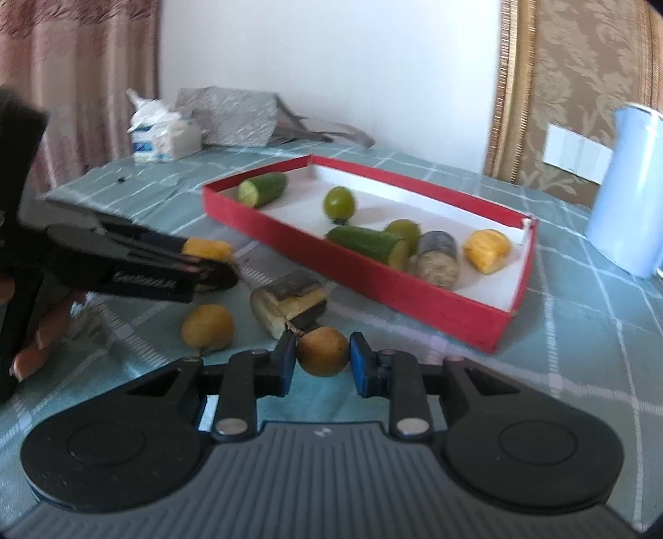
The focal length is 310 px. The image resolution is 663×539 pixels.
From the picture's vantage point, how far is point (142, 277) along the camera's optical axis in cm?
13.2

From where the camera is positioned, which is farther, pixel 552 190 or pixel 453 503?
pixel 552 190

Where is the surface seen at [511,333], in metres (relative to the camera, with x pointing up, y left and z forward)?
(-0.052, -0.139, 0.190)

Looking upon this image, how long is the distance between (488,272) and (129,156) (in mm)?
741

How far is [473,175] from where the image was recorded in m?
0.533

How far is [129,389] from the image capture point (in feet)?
0.211

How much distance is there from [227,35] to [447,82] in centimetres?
72.7

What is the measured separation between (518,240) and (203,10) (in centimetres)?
119.9

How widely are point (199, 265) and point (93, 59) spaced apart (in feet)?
3.979

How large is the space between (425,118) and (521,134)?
0.256 metres

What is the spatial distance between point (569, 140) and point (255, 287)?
68.3cm

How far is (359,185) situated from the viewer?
397 mm

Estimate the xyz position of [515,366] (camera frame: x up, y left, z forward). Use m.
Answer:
(-0.068, -0.127, 0.166)

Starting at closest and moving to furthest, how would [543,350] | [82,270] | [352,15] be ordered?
1. [82,270]
2. [543,350]
3. [352,15]

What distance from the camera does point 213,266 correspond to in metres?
0.201

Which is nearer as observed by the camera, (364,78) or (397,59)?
(397,59)

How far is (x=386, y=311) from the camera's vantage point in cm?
20.9

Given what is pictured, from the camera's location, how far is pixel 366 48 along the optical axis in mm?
660

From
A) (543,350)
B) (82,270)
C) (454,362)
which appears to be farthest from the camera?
(543,350)

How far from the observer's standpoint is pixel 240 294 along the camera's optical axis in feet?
0.724

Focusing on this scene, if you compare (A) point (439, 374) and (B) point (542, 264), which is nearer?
(A) point (439, 374)

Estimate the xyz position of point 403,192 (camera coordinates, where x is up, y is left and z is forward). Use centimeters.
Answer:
(8.6, -10.0, 36.3)

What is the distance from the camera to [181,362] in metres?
0.084
